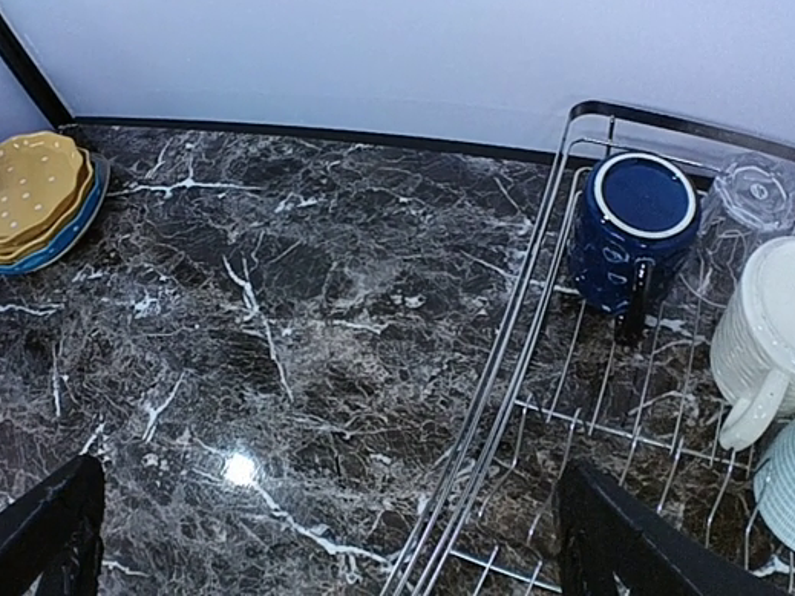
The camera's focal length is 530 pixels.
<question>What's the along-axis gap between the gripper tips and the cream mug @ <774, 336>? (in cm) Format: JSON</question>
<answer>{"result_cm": 10.5}</answer>
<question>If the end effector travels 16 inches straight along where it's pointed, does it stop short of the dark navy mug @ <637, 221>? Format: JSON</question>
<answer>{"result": false}</answer>
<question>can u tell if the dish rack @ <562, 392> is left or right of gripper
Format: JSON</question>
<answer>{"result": "right"}</answer>
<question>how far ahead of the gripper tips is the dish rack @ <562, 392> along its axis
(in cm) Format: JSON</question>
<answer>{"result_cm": 19.5}</answer>
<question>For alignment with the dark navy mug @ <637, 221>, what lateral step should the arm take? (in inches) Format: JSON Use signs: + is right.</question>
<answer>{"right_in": 7.4}</answer>
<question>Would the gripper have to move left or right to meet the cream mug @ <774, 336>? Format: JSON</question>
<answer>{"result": "right"}</answer>
